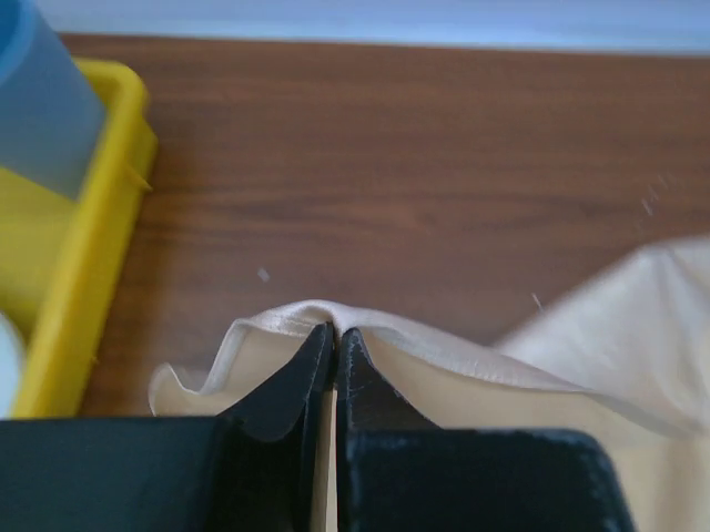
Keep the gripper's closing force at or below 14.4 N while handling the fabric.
- Need the closer of point <368, 423> and the tray wall seen at <100, 222> to the camera.
- point <368, 423>
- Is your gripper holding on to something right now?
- Yes, it is.
- how far away is point <650, 122> from the camera in this shot
- approximately 332 millimetres
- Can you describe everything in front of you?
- Two dark gripper fingers are pinching the edge of a cream-coloured cloth above a brown wood-grain surface. On the left is part of a yellow tray with a blue, rounded object in it and a bit of something pale. A pale bluish strip runs along the top of the view.
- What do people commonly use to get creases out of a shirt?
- An iron
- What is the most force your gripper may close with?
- 14.4 N
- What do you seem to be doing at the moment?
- I seem to be lifting or moving a piece of pale cloth by its edge.
